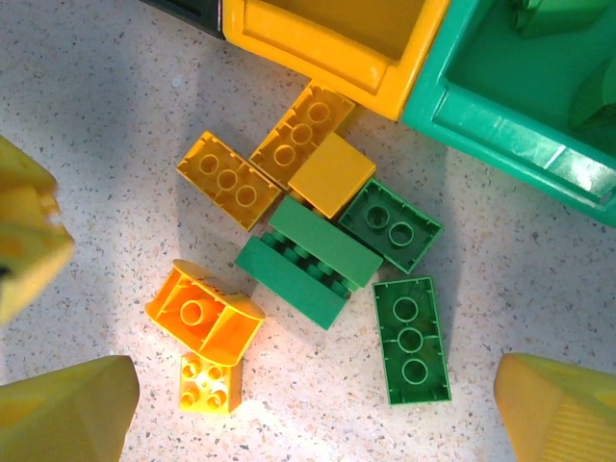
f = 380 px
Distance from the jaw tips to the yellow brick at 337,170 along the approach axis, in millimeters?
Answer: Around 131mm forward.
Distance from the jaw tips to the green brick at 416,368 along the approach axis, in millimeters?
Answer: Around 79mm forward.
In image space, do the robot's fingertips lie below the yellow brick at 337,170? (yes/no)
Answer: Yes.
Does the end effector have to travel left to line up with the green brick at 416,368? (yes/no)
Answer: no
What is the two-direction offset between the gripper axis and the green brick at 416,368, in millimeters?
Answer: Go 55mm right and 78mm down.
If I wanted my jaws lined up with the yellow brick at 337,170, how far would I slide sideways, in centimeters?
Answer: It's 1.3cm right.
